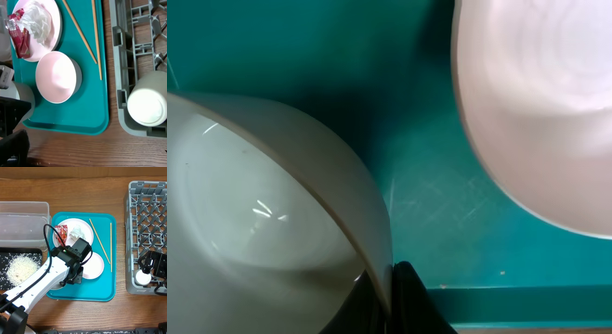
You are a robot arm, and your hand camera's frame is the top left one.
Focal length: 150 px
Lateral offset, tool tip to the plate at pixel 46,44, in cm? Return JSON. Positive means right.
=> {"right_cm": -13.9}
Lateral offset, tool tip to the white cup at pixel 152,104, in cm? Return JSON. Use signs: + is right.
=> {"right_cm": 7.0}
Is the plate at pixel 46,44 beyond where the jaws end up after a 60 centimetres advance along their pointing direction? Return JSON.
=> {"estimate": false}
